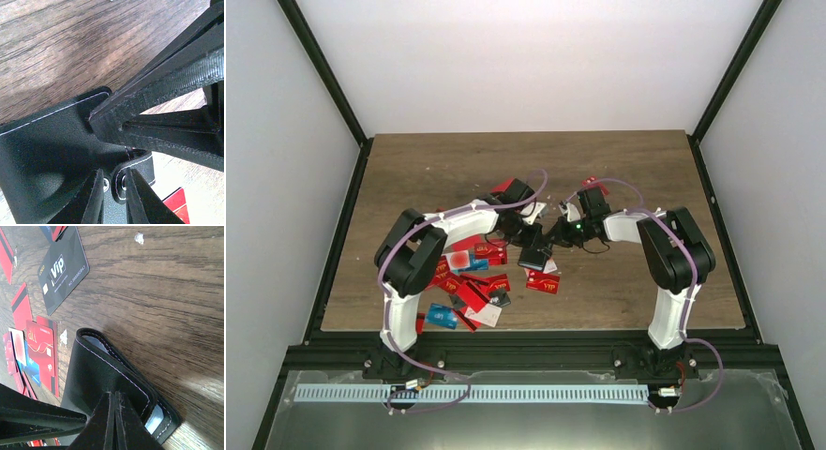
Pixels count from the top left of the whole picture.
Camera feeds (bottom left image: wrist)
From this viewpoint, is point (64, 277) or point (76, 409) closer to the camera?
point (76, 409)

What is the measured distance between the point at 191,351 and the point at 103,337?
6.0cm

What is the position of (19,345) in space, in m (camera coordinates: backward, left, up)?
(-0.289, 0.147, -0.012)

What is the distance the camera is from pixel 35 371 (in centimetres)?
24.6

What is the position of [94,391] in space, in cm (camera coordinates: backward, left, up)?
(-11.0, 1.0, -3.2)

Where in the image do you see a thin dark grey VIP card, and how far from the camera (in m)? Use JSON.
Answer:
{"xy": [63, 270], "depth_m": 0.156}

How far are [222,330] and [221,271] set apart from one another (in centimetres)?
2.3

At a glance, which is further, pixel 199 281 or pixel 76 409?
pixel 76 409

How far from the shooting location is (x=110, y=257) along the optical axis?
0.367 feet

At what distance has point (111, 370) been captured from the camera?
3.83 inches

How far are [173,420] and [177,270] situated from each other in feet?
0.234

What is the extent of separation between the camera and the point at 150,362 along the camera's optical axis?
3.91 inches

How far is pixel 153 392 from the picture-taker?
84 mm

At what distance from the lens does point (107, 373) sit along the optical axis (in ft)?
0.328

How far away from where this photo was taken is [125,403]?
3.08 inches

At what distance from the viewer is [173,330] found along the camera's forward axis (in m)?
0.087

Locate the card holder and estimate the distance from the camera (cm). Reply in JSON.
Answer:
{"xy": [98, 376], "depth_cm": 10.6}

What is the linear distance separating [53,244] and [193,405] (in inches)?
6.68

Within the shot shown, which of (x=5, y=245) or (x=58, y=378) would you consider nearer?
(x=58, y=378)
